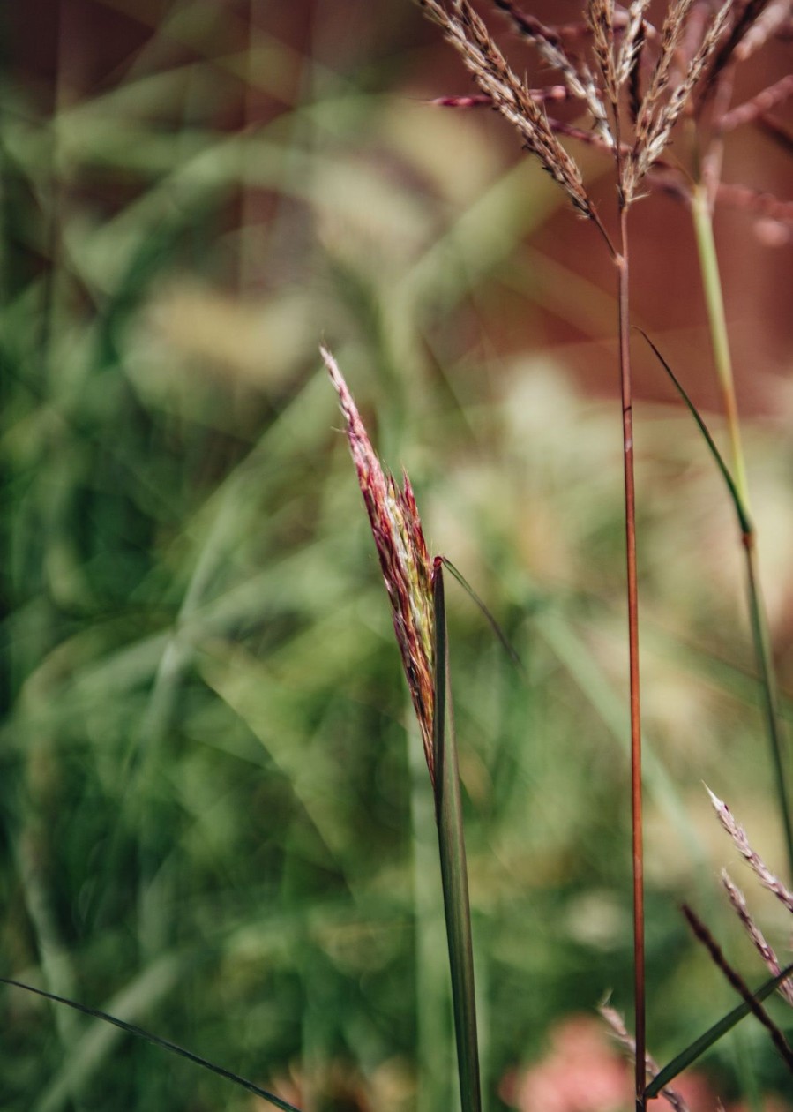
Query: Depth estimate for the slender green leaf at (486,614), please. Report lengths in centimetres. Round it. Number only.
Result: 36
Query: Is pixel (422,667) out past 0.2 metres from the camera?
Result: Yes
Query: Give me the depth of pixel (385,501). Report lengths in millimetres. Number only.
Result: 315
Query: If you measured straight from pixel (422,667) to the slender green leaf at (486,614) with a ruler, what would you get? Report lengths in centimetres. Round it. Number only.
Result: 5
